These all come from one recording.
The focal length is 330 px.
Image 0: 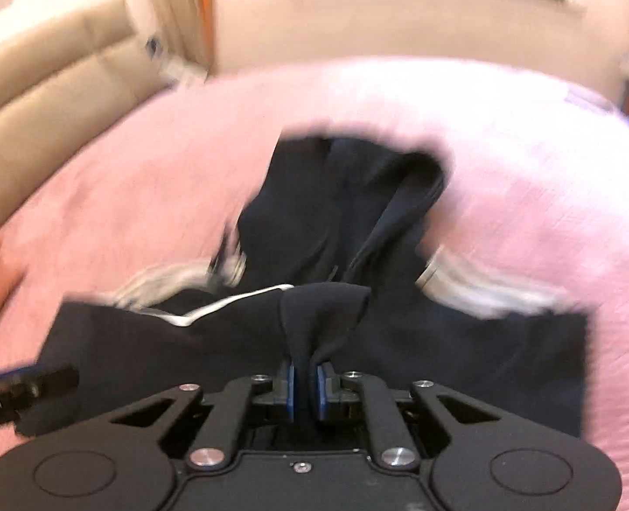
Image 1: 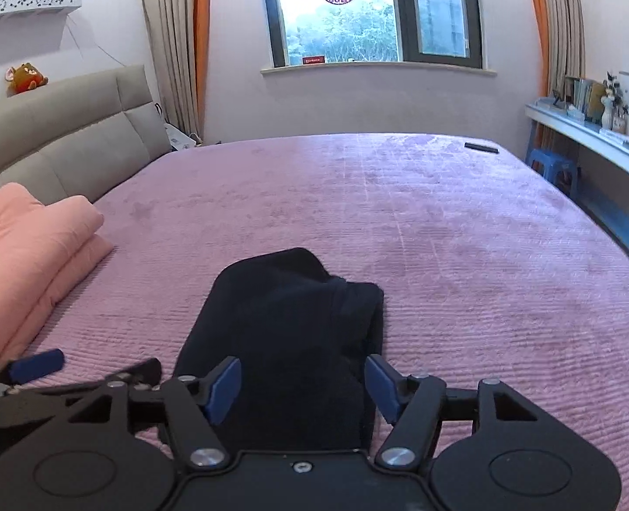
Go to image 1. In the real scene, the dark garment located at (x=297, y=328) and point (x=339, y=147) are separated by 1167 millimetres, point to point.
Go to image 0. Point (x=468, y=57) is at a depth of 1370 millimetres.
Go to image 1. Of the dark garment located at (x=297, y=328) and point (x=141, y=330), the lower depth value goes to the dark garment located at (x=297, y=328).
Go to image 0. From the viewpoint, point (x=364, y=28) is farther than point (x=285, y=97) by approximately 563 millimetres.
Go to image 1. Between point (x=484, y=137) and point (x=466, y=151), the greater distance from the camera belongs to point (x=484, y=137).
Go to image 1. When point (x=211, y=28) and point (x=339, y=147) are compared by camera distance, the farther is point (x=211, y=28).
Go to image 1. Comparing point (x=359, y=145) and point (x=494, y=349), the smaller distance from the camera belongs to point (x=494, y=349).
